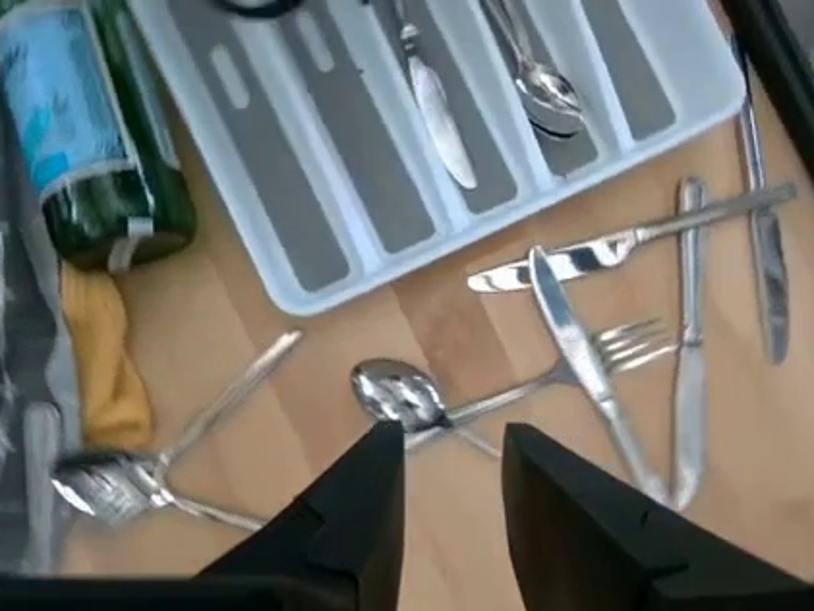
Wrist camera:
[INFO] the knife blade located at x=691, y=368 forward offset from the fingertips along the gripper's pointing direction (inches): 11.2
[INFO] fingertip plane to the yellow cloth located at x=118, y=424 (inches): 9.2
[INFO] the spoon located at x=393, y=387 distance (gripper tips) (inches): 11.2
[INFO] hand lateral shift for the knife blade located at x=691, y=368 (inches; positive means right): 7.2
[INFO] sideways alignment to the yellow cloth (inches; use signs: + is right): -6.9
